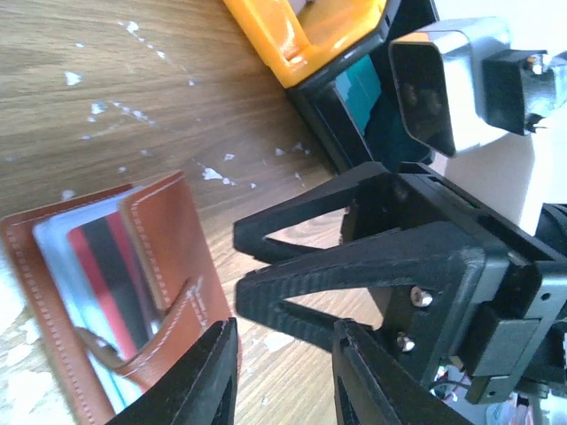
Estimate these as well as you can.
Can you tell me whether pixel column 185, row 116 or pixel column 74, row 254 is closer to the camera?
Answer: Pixel column 74, row 254.
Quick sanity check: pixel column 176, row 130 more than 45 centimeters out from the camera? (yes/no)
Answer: No.
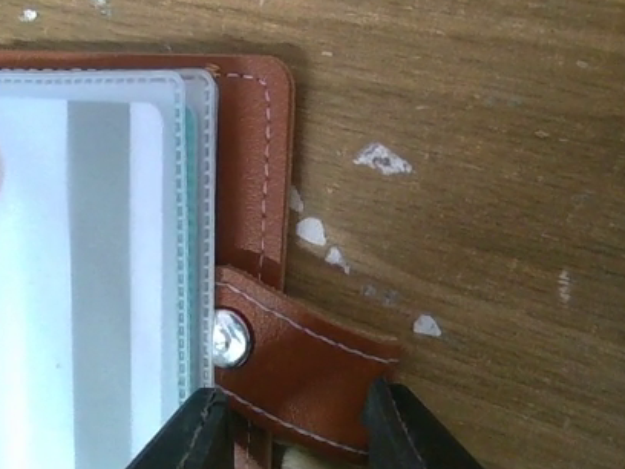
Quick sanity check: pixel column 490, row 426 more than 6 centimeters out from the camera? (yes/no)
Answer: Yes.
